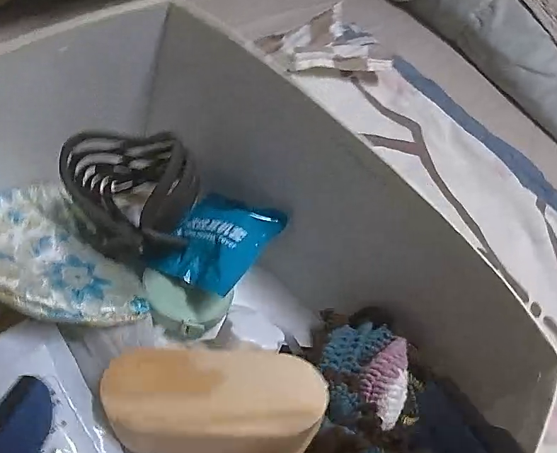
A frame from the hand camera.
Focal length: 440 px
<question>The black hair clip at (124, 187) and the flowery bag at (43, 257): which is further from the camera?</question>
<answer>the black hair clip</answer>
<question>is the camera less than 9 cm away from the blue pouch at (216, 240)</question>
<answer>nope</answer>
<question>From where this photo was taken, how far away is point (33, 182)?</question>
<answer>21.6 cm</answer>
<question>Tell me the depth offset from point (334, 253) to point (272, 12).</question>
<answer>25.1 cm</answer>
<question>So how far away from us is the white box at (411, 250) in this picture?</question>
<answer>19.1 cm</answer>
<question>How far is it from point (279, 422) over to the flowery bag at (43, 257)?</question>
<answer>11.6 cm</answer>
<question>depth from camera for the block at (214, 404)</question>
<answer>14.9 cm</answer>
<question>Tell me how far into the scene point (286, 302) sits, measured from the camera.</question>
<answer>24.8 cm</answer>
